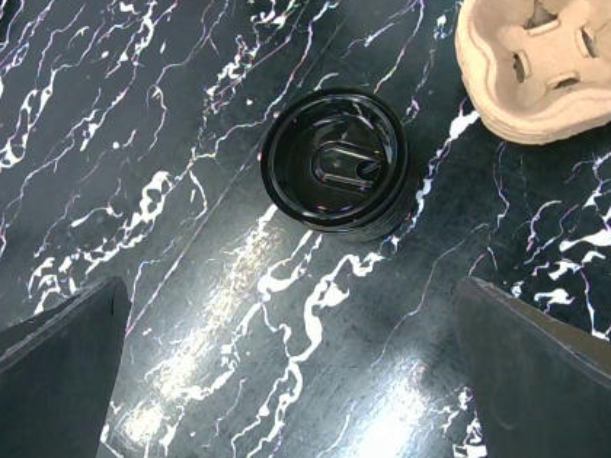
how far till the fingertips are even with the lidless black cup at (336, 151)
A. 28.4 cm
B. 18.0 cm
B
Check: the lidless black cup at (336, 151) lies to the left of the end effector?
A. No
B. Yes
A
